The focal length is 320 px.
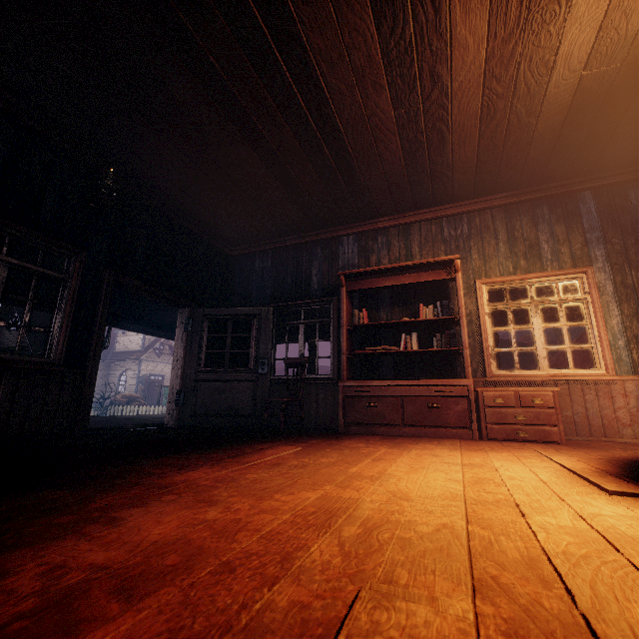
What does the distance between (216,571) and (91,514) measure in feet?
2.66

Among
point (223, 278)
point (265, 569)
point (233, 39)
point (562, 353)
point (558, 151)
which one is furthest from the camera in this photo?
point (562, 353)

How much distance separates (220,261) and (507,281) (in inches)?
225

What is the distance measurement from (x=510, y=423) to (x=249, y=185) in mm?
5271

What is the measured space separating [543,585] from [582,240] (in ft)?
18.6

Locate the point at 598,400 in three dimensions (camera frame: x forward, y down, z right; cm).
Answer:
(437, 111, 382)

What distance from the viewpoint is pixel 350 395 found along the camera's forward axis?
16.8 ft

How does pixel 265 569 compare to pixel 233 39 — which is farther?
pixel 233 39

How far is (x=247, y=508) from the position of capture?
4.81 ft

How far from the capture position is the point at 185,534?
1.18 metres

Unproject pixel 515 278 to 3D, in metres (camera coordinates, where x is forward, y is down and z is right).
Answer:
(5.08, -0.66, 3.12)

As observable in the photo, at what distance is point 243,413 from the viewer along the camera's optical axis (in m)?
5.61

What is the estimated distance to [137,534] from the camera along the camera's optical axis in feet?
3.84

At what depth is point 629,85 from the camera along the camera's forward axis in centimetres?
358

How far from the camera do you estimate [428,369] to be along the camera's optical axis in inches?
210

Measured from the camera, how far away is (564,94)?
369cm

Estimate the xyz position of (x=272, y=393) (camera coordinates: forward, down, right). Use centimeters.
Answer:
(630, 147, -94)

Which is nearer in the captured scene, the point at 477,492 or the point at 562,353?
the point at 477,492

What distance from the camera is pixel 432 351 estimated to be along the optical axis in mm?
4980

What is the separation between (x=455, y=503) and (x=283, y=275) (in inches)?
230

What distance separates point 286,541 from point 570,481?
6.48 ft

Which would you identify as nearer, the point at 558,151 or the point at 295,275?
the point at 558,151

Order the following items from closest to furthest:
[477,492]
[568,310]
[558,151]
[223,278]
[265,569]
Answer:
[265,569] → [477,492] → [558,151] → [223,278] → [568,310]
